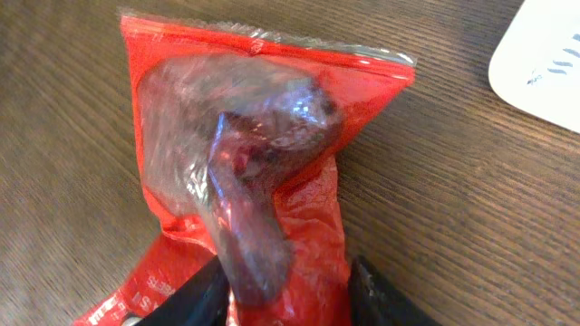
Prompt: how about point column 62, row 104, is it farther than 9cm from the camera
(Y/N)
Response: Y.

Prompt: ok so point column 88, row 190 and point column 450, row 33, which one is further away from the camera in this shot
Response: point column 88, row 190

Prompt: What's the distance to point column 129, row 110 from the camera position? Answer in centimetres.
Response: 17.9

Prompt: Estimate how far from the lens point column 547, row 19 is. Answer in centimetres.
Response: 8.4

Prompt: Relative to the camera, is point column 88, row 247 nearer than point column 485, row 139? (Y/N)
Response: N.

Prompt: how far is it point column 129, row 110 to point column 62, row 104
Answer in centimetres.
Response: 5.9

